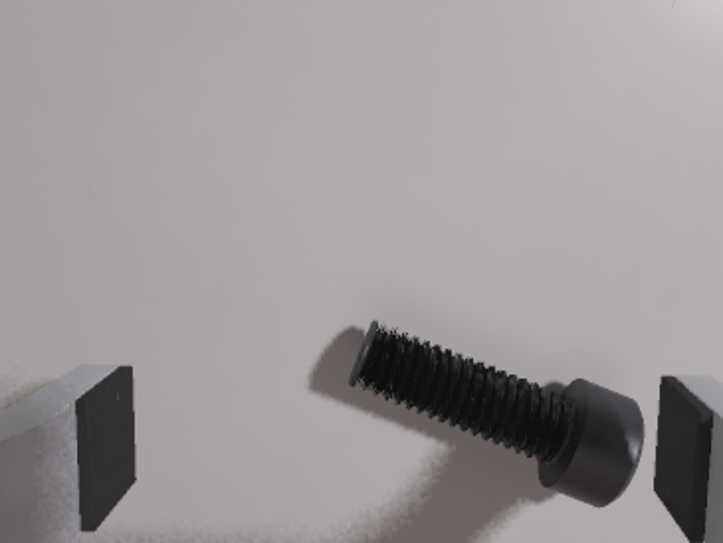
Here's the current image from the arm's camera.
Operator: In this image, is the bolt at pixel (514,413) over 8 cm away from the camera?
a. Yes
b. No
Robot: a. Yes
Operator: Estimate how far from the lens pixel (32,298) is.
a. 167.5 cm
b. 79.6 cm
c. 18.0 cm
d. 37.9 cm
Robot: c. 18.0 cm
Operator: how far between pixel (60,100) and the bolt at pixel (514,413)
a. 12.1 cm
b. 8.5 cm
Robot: a. 12.1 cm
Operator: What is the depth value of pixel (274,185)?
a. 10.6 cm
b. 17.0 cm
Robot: b. 17.0 cm
